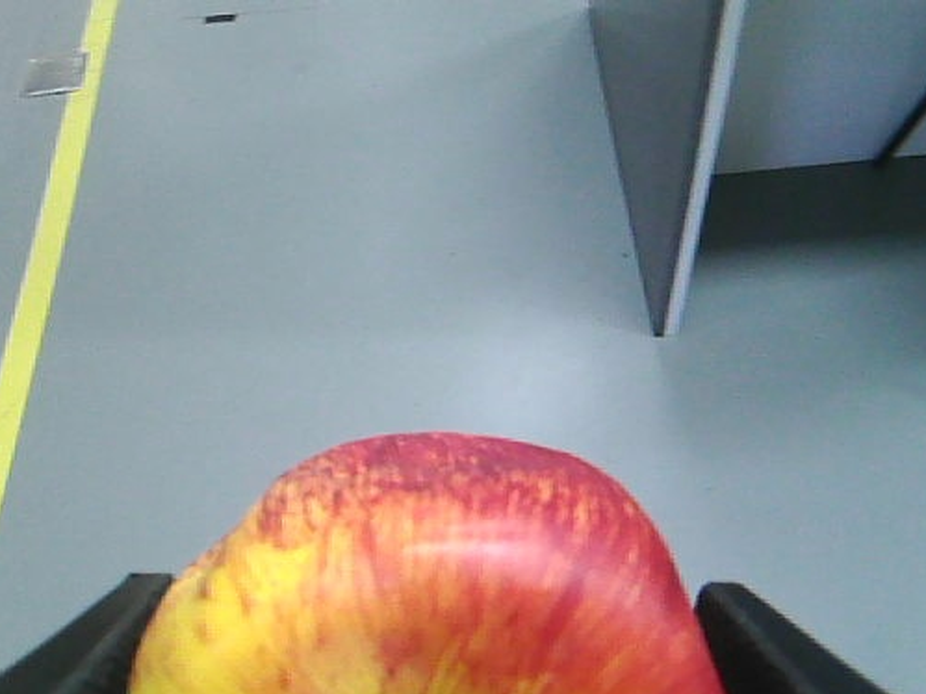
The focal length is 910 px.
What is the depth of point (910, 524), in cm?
120.4
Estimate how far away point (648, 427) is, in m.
1.310
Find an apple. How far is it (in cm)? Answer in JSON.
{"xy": [433, 678], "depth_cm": 9.6}
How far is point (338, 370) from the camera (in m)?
1.408
